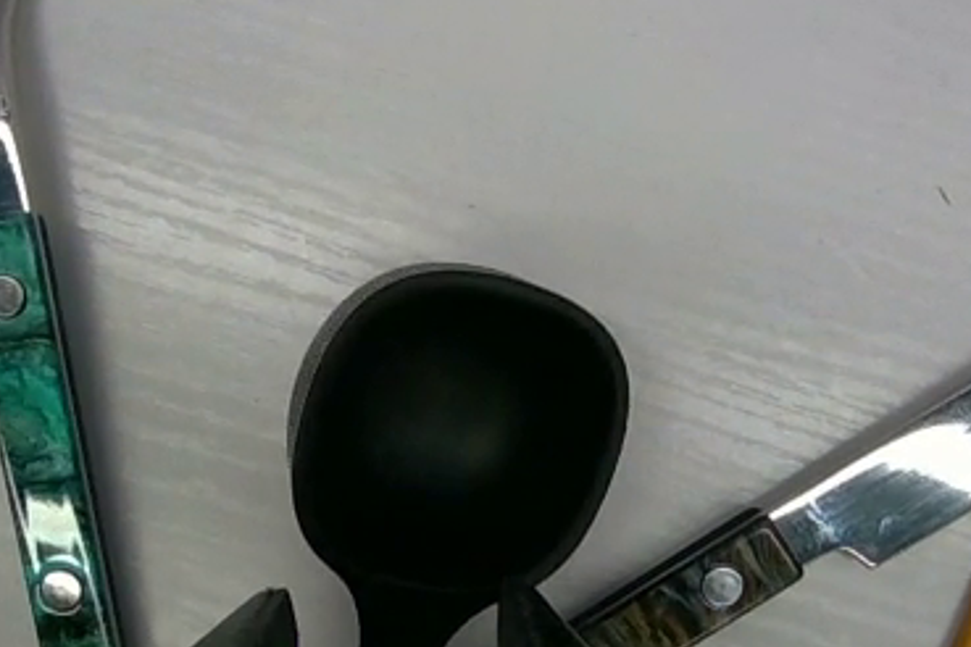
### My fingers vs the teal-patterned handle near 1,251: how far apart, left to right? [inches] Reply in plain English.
The lateral offset of the teal-patterned handle near 1,251 from the gripper fingertips is 2.3 in left.

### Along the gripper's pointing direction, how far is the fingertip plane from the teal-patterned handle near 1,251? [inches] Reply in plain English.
Ignoring sideways offset, the teal-patterned handle near 1,251 is ahead of the fingertips along the gripper's axis by 1.8 in.

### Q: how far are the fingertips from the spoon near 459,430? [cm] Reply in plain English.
The distance separating the spoon near 459,430 from the fingertips is 2.8 cm.

